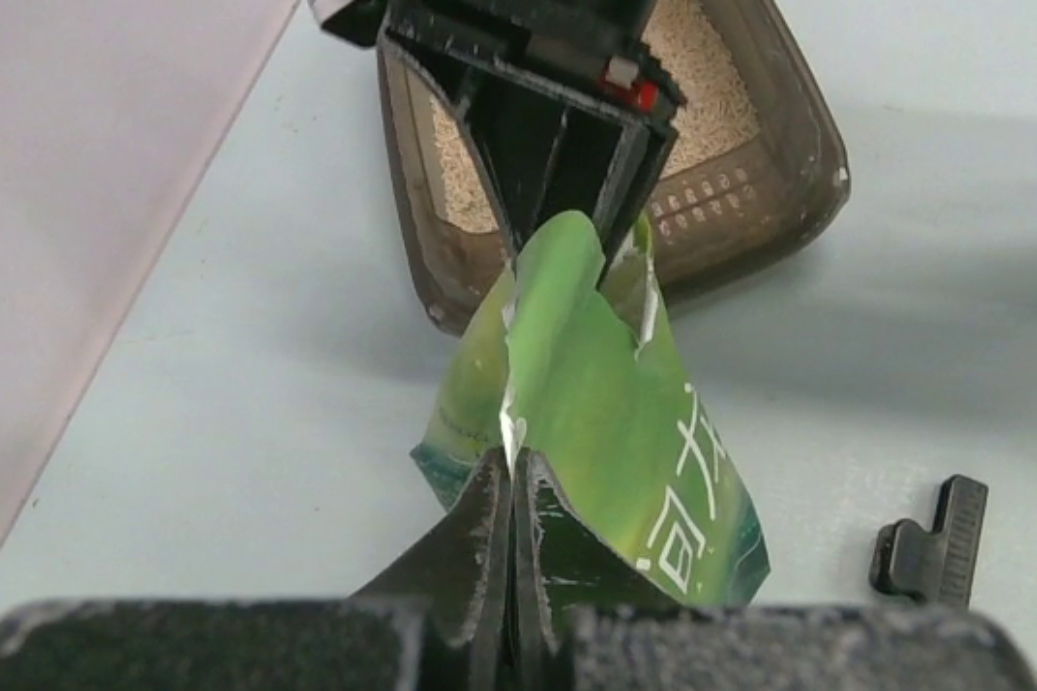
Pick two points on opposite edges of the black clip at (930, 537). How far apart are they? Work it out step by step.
Actual size ≈ 4.5 cm
Edges: (883, 529), (978, 546)
Size in the image = sqrt((978 - 883)^2 + (546 - 529)^2) = 97 px
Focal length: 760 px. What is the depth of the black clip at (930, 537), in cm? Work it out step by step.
Depth = focal length * actual size / size in the image = 760 * 4.5 / 97 = 35.3 cm
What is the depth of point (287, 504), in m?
0.491
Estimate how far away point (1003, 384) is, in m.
0.403
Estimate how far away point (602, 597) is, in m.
0.080
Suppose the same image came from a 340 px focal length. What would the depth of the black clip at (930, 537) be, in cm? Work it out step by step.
Depth = focal length * actual size / size in the image = 340 * 4.5 / 97 = 15.8 cm
